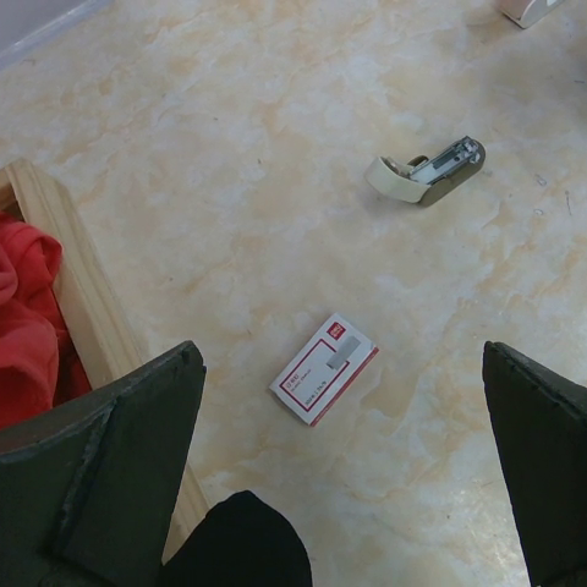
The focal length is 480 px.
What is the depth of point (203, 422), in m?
0.33
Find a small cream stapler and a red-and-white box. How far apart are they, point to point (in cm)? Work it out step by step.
Small cream stapler: pixel (420, 182), depth ≈ 32.0 cm
Red-and-white box: pixel (338, 354), depth ≈ 31.9 cm
Gap across the image ≈ 12.7 cm
Depth gap = 32.0 - 31.9 = 0.1 cm
Straight-line distance = √(gap across the image² + depth gap²) = √(12.7² + 0.1²) = 12.7 cm
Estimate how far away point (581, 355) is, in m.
0.31
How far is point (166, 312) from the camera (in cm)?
35.8
